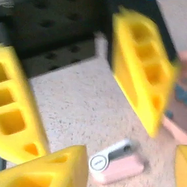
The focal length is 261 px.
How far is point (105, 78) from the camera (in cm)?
49.2
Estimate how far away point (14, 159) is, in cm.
11.2
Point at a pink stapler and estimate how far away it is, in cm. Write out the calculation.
Pixel: (117, 160)
Opposite edges: (108, 146), (124, 178)
Apparent span = √((124 − 108)² + (178 − 146)²) = 36 px
Physical span ≈ 4.4 cm
Depth = focal length × physical span / apparent span = 261 × 4.4 / 36 = 31.9 cm
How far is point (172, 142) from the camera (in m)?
0.363
